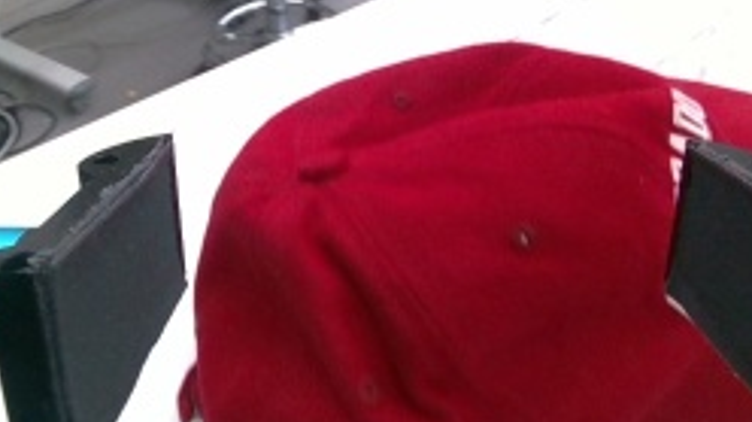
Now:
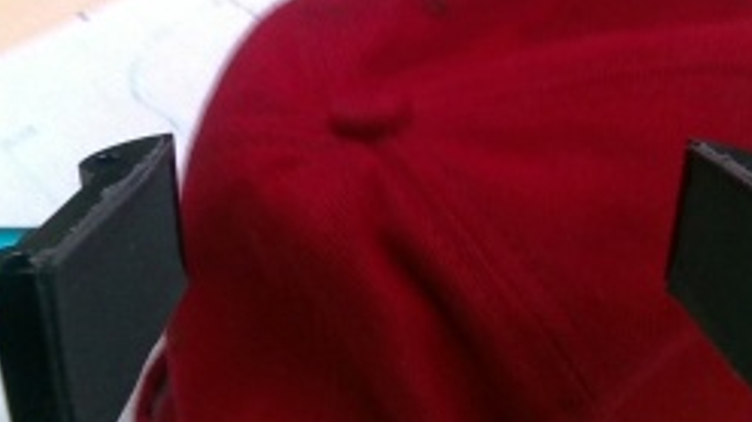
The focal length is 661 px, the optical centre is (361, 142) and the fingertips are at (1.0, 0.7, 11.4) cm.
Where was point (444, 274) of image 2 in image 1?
[354, 264]
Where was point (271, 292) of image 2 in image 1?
[257, 289]
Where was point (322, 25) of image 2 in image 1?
[311, 117]
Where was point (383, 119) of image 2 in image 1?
[326, 167]
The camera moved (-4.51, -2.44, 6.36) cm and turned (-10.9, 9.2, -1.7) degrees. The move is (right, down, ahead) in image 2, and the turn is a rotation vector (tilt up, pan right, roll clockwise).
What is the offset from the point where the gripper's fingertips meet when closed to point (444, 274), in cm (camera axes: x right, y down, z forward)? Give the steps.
Same point in image 1: (354, 264)
Lens distortion: small
With the camera's turn undone = (354, 264) rotated by (10.9, -9.2, 1.7) degrees = (246, 136)
Shift in x = 246 - 444 = -198 px
Pixels from centre = 246 - 361 = -115 px
Depth = (focal length · move right - pixels from centre · move ahead) / shift = (661 · (-4.51) - (-115) · 6.36) / (-198) = (-2981.11 - (-731.4)) / (-198) = -2249.71 / (-198) = 11.4 cm
Right of the camera = (x - centre x) · depth / focal length = (444 - 361) · 11.4 / 661 = 1.4 cm
Down from the camera = (y - centre y) · depth / focal length = (274 - 142) · 11.4 / 661 = 2.3 cm
From the fingertips = (right, down, depth) - fingertips = (1.4, 2.3, 11.4) - (1.0, 0.7, 11.4) = (0.4, 1.6, 0.0) cm
If I closed now, would that point be between the fingertips? maybe
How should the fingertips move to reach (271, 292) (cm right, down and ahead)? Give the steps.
Same point in image 1: (257, 289)
Lens distortion: small
With the camera's turn undone = (257, 289) rotated by (10.9, -9.2, 1.7) degrees = (145, 159)
Shift in y = 159 - 292 = -133 px
Pixels from centre = 159 - 142 = 17 px
Depth = (focal length · move down - pixels from centre · move ahead) / shift = (661 · (-2.44) - 17 · 6.36) / (-133) = (-1612.84 - 108.12) / (-133) = -1720.96 / (-133) = 12.9 cm
Right of the camera = (x - centre x) · depth / focal length = (271 - 361) · 12.9 / 661 = -1.8 cm
Down from the camera = (y - centre y) · depth / focal length = (292 - 142) · 12.9 / 661 = 2.9 cm
From the fingertips = (right, down, depth) - fingertips = (-1.8, 2.9, 12.9) - (1.0, 0.7, 11.4) = (-2.8, 2.2, 1.5) cm
If I closed now, would that point be between the fingertips? no
